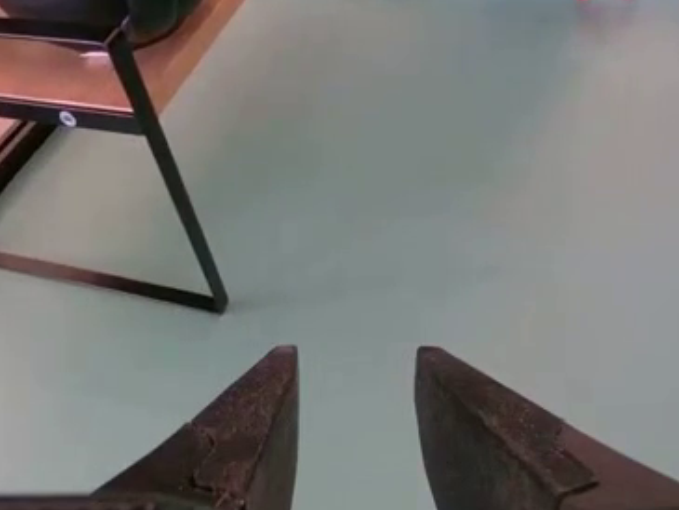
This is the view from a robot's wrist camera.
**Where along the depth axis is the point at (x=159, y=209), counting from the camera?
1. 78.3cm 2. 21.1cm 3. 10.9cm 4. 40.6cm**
4

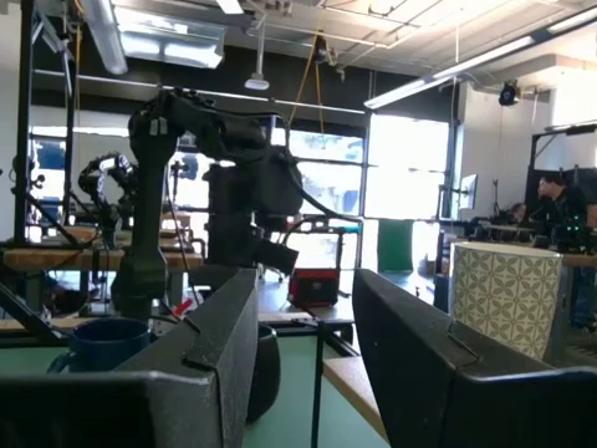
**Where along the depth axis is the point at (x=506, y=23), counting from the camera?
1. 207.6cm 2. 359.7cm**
2

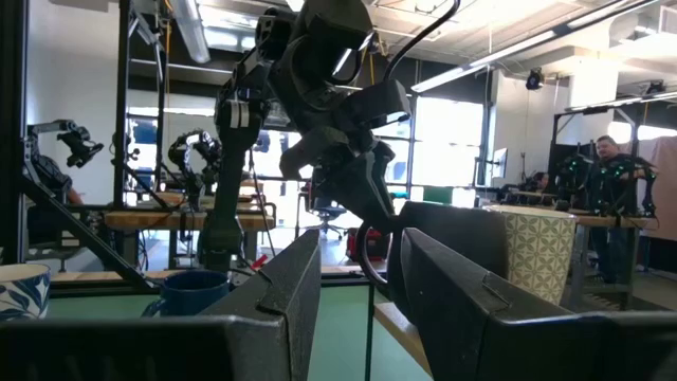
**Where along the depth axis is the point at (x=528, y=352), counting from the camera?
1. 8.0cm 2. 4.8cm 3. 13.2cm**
2

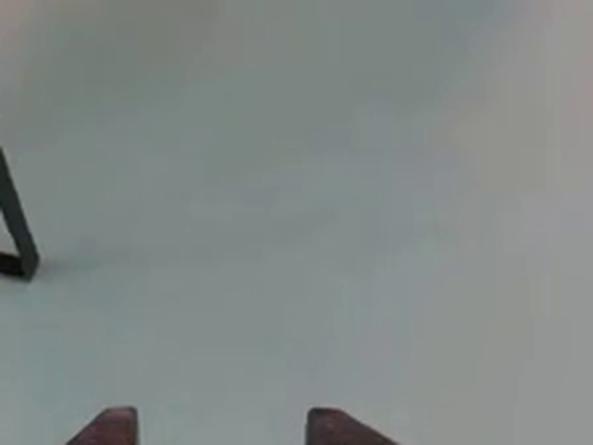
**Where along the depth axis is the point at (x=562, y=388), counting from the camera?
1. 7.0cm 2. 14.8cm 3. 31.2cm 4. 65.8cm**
3

